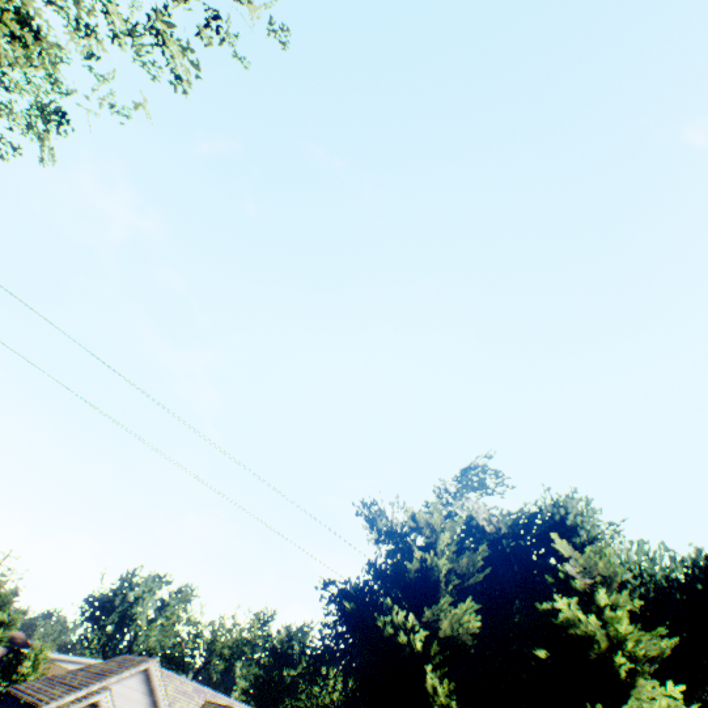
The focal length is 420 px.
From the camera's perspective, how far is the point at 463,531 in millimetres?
15272

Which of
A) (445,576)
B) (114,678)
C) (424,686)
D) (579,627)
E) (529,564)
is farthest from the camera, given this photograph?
(114,678)

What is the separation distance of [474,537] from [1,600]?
86756 mm

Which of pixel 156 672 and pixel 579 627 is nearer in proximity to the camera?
pixel 579 627

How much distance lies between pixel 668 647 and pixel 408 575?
5.16m

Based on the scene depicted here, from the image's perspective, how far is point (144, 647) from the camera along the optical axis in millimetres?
74229

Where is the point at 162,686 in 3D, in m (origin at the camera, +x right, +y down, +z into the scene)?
(-13.51, 23.70, 28.97)

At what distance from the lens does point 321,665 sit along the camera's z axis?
2654 inches

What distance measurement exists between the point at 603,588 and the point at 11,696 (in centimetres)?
4024

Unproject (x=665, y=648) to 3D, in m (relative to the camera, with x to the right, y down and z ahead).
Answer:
(5.20, 4.93, 6.75)

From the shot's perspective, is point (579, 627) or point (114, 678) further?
point (114, 678)

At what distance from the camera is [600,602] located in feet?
25.1

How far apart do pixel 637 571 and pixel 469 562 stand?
5.34 m

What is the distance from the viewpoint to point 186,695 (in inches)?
1305

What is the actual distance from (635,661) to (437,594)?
14.1 feet

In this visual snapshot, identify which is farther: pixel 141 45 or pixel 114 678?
pixel 114 678

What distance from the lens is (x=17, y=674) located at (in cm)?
4423

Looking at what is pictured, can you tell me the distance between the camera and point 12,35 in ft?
31.9

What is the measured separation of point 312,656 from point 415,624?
82.1m

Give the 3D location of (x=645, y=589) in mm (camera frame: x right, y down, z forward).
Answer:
(7500, 6085, 10454)

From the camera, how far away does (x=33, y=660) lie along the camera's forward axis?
149 feet

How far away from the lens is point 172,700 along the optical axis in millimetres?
31707

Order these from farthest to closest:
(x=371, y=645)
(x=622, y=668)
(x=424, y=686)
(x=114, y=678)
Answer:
1. (x=114, y=678)
2. (x=371, y=645)
3. (x=424, y=686)
4. (x=622, y=668)
